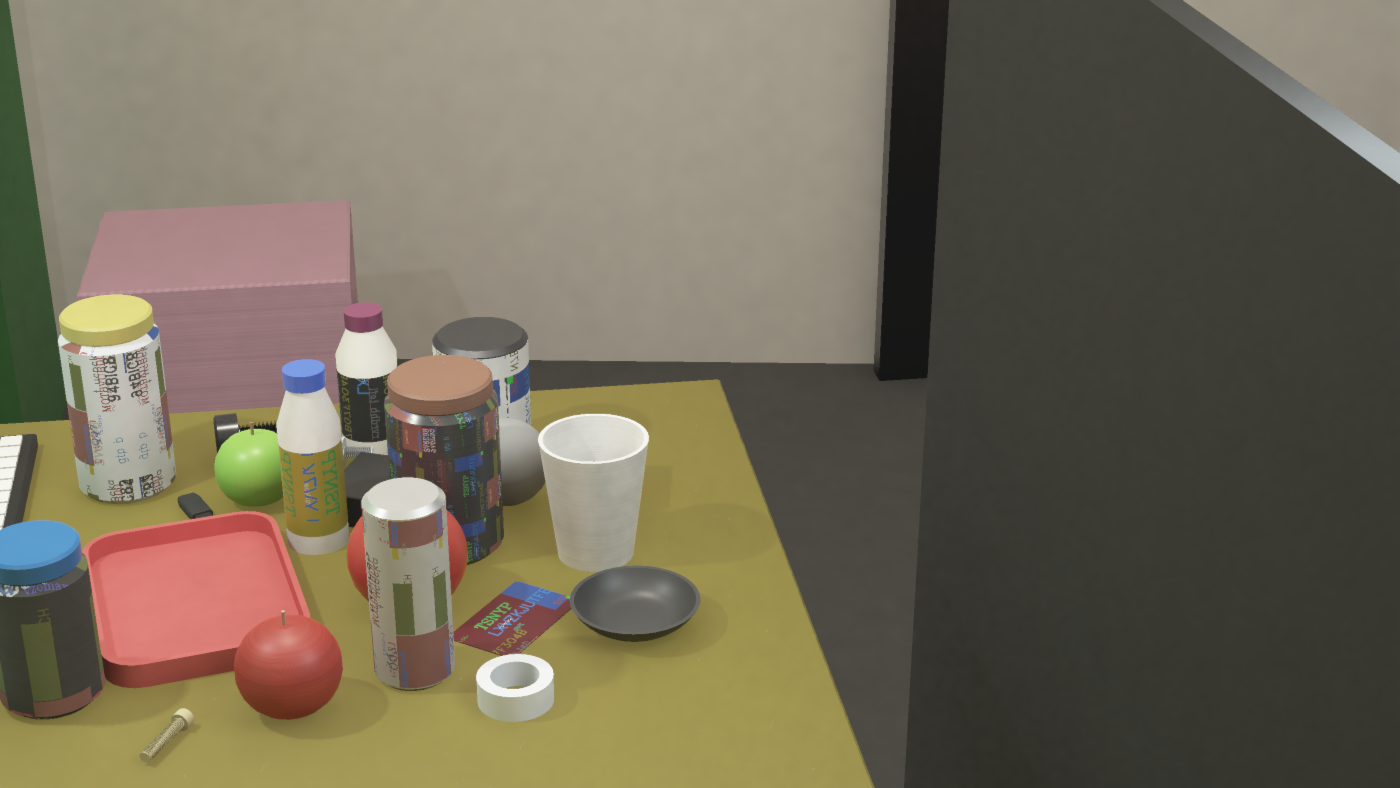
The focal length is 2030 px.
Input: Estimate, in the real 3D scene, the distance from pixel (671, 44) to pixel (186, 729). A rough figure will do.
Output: approx. 2.6 m
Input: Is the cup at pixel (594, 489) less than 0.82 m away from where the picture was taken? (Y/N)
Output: N
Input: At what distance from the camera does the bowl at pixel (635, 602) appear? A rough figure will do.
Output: approx. 1.4 m
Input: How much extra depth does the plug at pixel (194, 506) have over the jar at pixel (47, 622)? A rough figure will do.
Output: approx. 0.3 m
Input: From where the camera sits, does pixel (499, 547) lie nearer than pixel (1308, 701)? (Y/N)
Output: N
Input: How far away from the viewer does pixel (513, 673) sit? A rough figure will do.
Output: approx. 1.3 m
